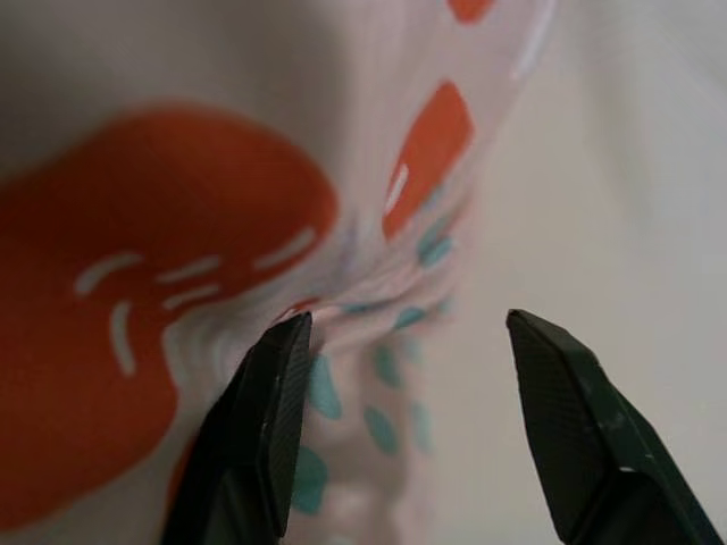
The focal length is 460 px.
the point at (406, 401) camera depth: 5.0 in
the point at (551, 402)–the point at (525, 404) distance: 0.7 in
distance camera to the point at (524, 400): 4.1 in
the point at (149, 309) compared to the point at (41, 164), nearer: the point at (41, 164)
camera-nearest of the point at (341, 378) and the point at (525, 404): the point at (525, 404)
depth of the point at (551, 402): 3.4 in
